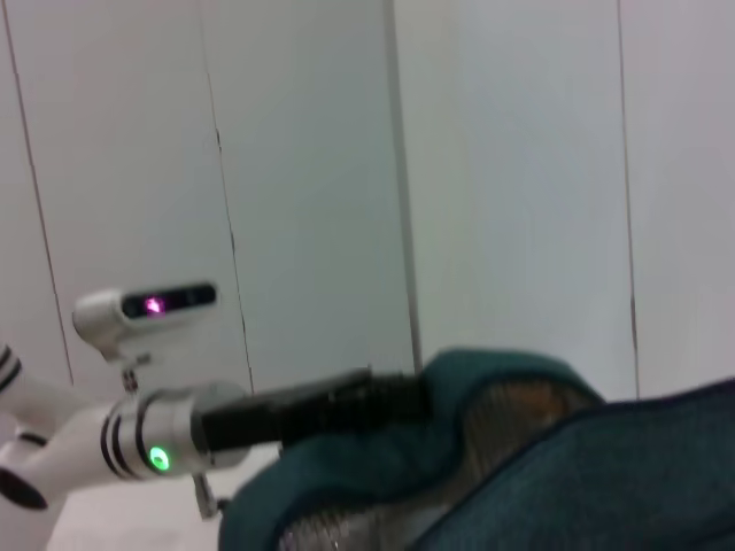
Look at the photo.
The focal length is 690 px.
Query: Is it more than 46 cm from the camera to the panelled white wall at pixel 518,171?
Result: yep
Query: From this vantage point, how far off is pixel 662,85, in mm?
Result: I'd say 521 mm.
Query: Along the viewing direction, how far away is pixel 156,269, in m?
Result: 1.135 m.
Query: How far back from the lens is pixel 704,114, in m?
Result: It's roughly 0.482 m from the lens.
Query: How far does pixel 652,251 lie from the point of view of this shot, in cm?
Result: That's 56.4 cm.
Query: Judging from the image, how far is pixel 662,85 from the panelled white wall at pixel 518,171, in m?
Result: My estimate is 0.264 m.
